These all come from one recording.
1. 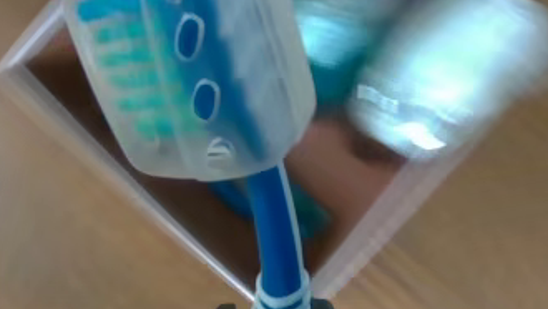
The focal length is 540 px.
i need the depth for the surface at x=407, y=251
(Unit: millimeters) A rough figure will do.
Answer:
351 mm
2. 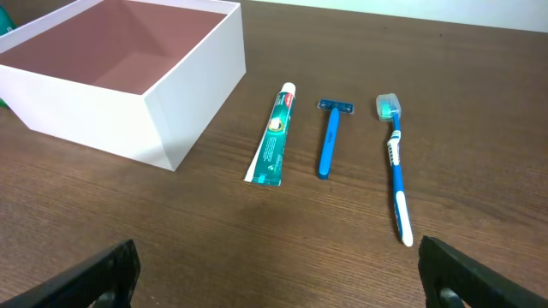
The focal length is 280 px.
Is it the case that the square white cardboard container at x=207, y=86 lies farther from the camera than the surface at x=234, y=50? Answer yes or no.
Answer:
No
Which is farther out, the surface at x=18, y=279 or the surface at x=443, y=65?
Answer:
The surface at x=443, y=65
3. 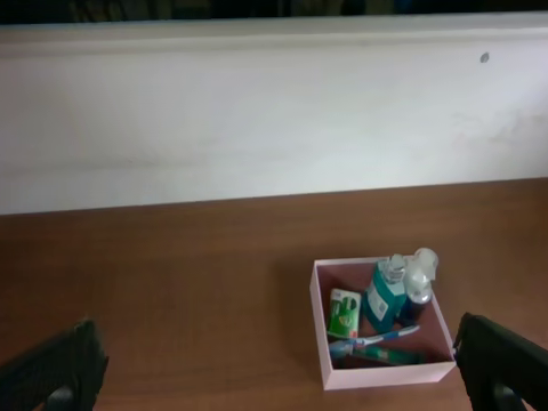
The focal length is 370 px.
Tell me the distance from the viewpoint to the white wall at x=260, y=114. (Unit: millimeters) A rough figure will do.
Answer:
731 mm
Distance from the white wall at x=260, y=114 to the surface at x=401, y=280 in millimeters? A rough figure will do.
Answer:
404 mm
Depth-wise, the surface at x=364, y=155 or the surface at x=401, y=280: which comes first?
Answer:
The surface at x=401, y=280
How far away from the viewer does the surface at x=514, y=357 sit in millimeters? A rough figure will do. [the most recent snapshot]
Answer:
72 mm
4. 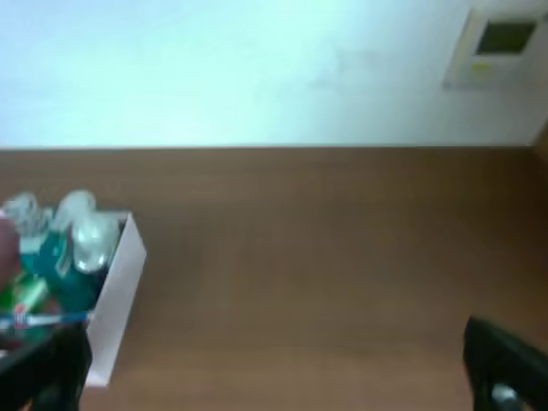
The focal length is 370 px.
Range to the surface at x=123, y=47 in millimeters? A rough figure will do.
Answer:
601 mm
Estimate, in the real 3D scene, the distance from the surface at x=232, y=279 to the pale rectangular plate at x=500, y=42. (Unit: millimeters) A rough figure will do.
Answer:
585 mm
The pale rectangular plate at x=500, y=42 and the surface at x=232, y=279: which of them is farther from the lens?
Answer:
The pale rectangular plate at x=500, y=42
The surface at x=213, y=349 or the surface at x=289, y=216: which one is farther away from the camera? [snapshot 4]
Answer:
The surface at x=289, y=216
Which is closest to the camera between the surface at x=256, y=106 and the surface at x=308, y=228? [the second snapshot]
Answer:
The surface at x=308, y=228
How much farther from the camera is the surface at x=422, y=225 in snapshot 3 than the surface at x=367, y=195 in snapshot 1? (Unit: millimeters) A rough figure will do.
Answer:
472 mm
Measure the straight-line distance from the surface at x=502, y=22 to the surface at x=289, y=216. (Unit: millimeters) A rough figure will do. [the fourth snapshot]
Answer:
463 mm
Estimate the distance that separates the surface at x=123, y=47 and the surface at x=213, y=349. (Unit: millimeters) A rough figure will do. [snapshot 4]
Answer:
492 mm
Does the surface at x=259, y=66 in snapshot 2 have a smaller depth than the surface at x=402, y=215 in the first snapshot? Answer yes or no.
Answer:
No
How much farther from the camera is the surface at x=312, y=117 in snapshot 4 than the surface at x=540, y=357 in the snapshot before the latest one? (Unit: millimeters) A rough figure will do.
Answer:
645 mm
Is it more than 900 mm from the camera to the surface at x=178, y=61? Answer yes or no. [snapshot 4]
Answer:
No
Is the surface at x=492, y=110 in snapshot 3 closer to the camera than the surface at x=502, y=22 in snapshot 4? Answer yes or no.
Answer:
No
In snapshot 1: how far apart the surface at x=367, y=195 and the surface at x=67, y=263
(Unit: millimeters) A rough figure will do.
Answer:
205 mm
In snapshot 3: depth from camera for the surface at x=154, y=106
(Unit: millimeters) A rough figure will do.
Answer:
702 mm
